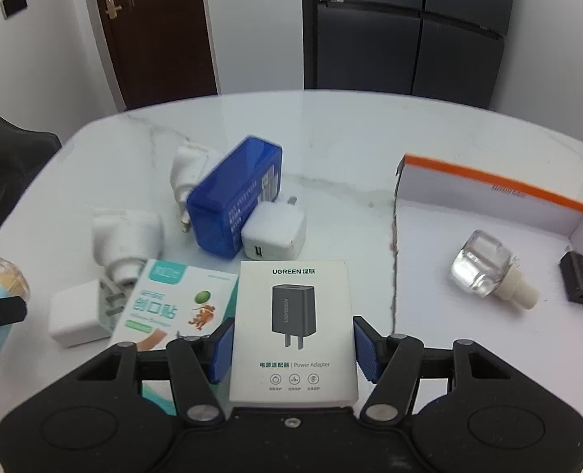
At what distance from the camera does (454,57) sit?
0.964 m

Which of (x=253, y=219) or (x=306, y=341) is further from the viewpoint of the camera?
(x=253, y=219)

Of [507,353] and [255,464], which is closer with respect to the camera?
[255,464]

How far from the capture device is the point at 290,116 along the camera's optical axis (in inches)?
15.17

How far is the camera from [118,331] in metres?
0.161

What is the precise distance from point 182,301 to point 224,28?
1123 mm

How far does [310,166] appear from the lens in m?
0.310

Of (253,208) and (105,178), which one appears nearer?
(253,208)

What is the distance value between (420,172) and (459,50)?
1139 mm

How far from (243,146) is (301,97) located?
24.6cm

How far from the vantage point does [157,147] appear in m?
0.355

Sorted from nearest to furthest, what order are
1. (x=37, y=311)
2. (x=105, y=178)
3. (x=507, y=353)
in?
(x=507, y=353)
(x=37, y=311)
(x=105, y=178)

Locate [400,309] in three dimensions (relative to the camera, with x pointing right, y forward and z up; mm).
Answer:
(76, 200, -51)

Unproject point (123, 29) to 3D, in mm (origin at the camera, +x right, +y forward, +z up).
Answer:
(-1179, 1540, 1481)

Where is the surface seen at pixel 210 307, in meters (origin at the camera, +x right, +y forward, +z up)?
(-0.048, 0.173, -0.042)

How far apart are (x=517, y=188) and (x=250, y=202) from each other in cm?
24.1

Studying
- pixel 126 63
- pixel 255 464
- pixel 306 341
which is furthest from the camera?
pixel 126 63

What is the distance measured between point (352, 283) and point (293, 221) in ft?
0.203

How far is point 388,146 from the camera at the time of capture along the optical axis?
0.335 metres

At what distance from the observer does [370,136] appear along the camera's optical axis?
35.0 cm

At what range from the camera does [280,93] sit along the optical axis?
0.439 metres

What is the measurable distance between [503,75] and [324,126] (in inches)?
49.33

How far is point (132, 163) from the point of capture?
0.335 m
